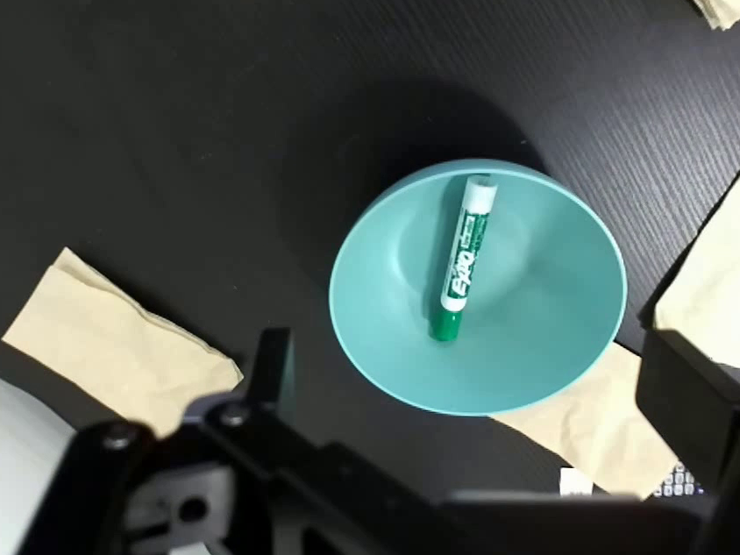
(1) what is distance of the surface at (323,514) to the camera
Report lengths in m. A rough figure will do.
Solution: ~0.08 m.
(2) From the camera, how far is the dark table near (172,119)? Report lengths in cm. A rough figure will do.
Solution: ~40 cm.
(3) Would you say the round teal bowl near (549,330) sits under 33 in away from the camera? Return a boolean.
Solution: True
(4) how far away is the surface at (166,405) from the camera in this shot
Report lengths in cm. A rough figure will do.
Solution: ~52 cm.
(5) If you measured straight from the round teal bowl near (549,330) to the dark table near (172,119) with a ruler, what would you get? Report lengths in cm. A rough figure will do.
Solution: ~28 cm.
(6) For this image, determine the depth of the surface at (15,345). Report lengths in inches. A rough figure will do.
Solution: ~19 in.
